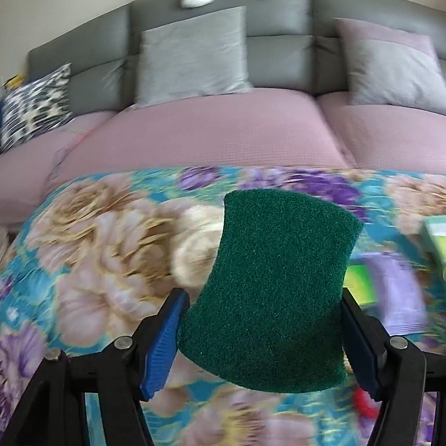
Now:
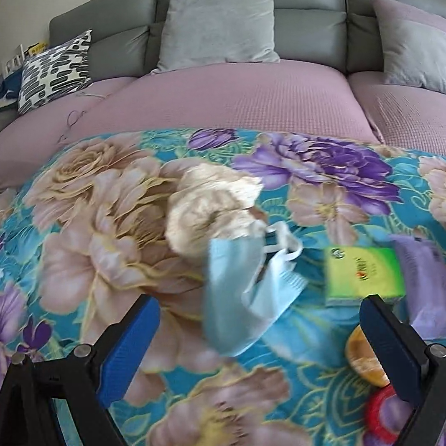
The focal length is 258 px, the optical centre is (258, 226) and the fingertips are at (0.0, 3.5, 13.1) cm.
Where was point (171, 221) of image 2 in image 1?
[175, 259]
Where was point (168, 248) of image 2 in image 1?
[175, 282]
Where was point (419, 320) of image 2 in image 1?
[390, 321]
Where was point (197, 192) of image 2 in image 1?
[196, 233]
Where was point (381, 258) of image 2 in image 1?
[354, 274]
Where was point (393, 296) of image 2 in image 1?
[367, 303]
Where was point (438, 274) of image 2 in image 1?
[405, 281]
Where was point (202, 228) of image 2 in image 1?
[201, 263]
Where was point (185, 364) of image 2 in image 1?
[203, 376]
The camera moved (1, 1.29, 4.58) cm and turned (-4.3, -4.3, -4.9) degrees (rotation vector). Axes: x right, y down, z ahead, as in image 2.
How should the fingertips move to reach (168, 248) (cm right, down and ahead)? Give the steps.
Match in image 1: (175, 282)
Lens distortion: small
Without the rotation = (175, 282) rotated by (4.3, 4.3, 4.9) degrees = (193, 255)
Disparity in x = 193 - 168 = 25 px
Pixels from centre = 193 - 258 = -65 px
Depth = (focal length * move right - pixels from centre * move ahead) / disparity = (258 * 1 - (-65) * 4.58) / 25 = (258 - (-297.7)) / 25 = 555.7 / 25 = 22.2 cm
Right of the camera: about -8.1 cm
Down from the camera: about 2.0 cm
Offset = (right, down, depth) - fingertips = (-8.1, 2.0, 22.2) - (0.0, 3.5, 13.1) = (-8.1, -1.5, 9.1) cm
Between the fingers? no
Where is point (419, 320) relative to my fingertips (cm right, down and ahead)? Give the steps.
Match in image 1: (390, 321)
Lens distortion: too large to triangulate
Estimated depth: about 15.9 cm
Right of the camera: about 12.3 cm
Down from the camera: about 7.2 cm
Offset = (right, down, depth) - fingertips = (12.3, 7.2, 15.9) - (0.0, 3.5, 13.1) = (12.3, 3.7, 2.8) cm
Between the fingers? no
